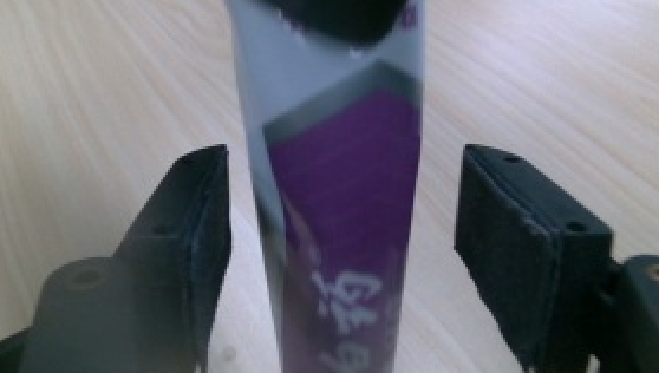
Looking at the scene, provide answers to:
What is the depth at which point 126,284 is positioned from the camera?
0.068 metres

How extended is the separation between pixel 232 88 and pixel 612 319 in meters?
0.278

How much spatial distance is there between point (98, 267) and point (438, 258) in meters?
0.194

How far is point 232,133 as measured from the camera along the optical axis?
29.7 cm

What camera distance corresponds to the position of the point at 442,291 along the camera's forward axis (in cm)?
23.4

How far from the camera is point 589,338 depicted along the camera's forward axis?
82 mm

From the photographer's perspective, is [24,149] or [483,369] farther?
[24,149]

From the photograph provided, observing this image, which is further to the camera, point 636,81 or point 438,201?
point 636,81

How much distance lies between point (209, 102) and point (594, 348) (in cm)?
27.1

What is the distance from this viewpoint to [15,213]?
0.866ft

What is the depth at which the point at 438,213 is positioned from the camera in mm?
260

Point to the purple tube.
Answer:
[348,225]

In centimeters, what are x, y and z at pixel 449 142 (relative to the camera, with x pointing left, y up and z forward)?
(-6.6, 2.5, 28.9)

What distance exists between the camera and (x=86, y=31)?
1.204 ft

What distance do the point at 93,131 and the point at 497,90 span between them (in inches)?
9.70

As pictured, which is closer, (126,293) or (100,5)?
(126,293)

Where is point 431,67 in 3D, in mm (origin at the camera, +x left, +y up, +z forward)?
(-65, 77, 329)

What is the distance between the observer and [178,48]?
1.150 feet
